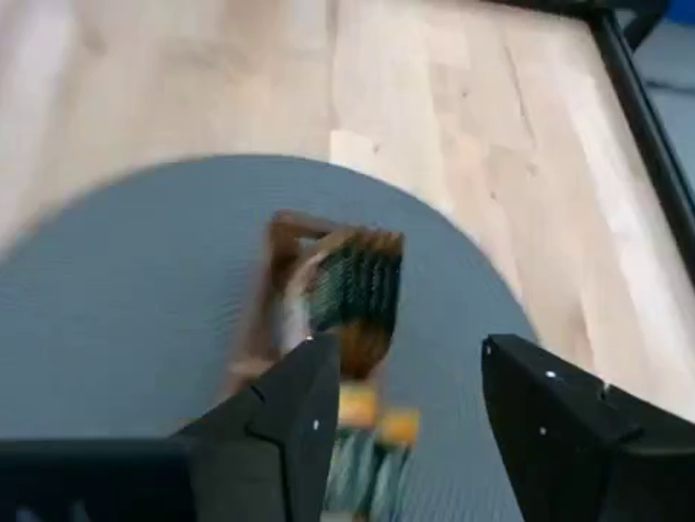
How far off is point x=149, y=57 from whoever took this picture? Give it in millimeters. 354 millimetres
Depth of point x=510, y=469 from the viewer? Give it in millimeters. 90 millimetres
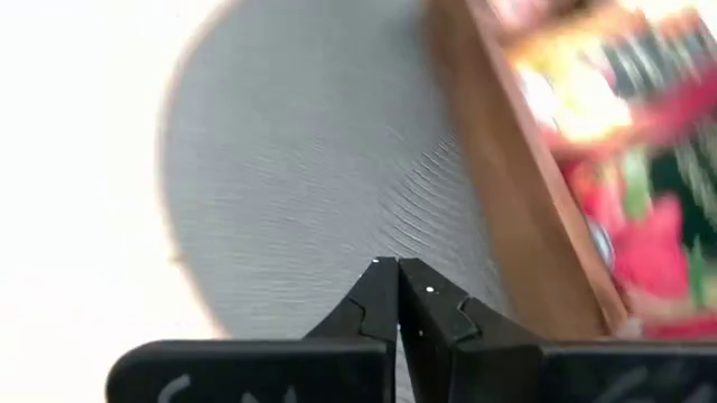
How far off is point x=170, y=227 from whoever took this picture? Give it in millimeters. 156 millimetres
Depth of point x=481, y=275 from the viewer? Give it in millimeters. 161 millimetres
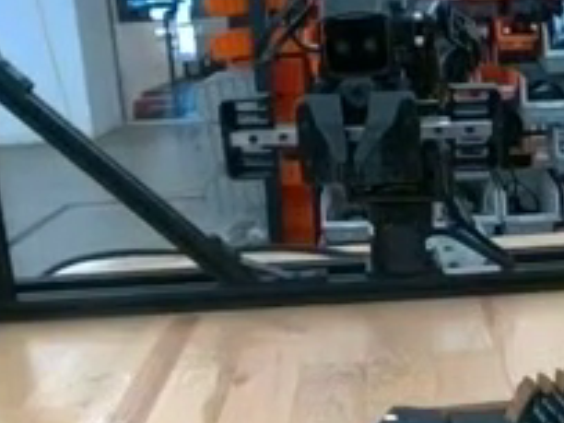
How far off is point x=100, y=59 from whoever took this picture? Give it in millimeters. 4608 millimetres
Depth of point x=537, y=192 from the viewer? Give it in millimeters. 1748 millimetres
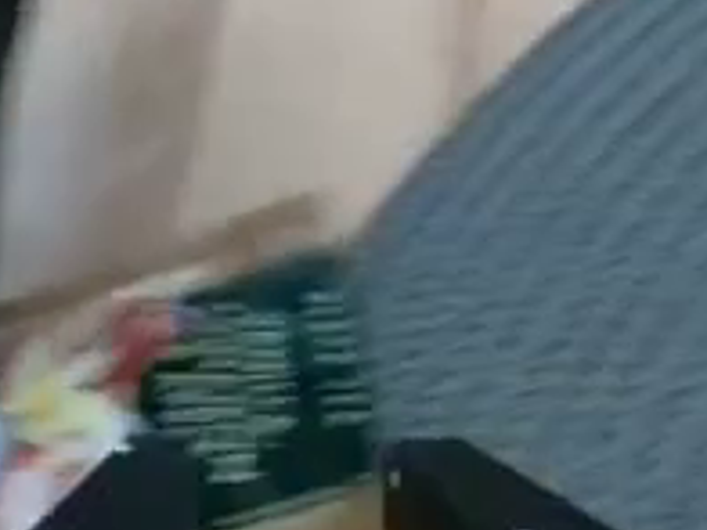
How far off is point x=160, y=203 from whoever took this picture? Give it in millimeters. 184 millimetres
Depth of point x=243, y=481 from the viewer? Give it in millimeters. 144 millimetres
